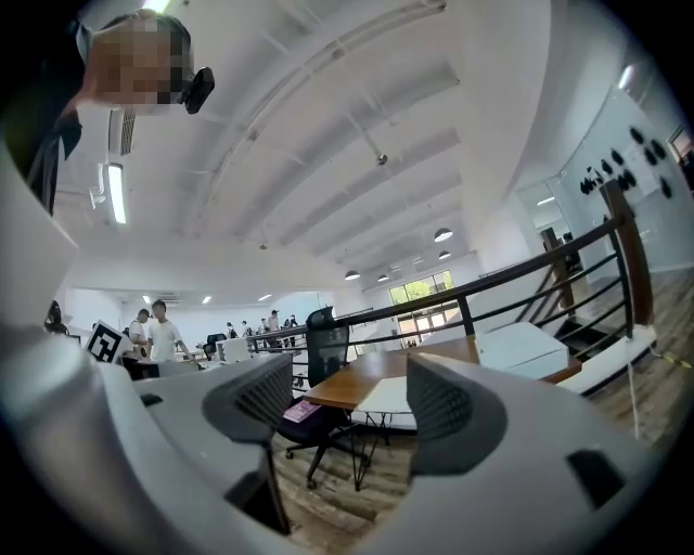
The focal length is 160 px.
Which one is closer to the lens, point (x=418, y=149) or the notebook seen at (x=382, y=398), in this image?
The notebook seen at (x=382, y=398), I think.

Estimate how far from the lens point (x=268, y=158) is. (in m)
2.175 metres from the camera.

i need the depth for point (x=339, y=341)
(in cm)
Maybe 115.8 centimetres.

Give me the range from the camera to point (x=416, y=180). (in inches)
136.6 inches from the camera.

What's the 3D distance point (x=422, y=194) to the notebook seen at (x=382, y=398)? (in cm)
About 476.2 centimetres apart.

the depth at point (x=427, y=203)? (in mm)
Approximately 4202 millimetres.

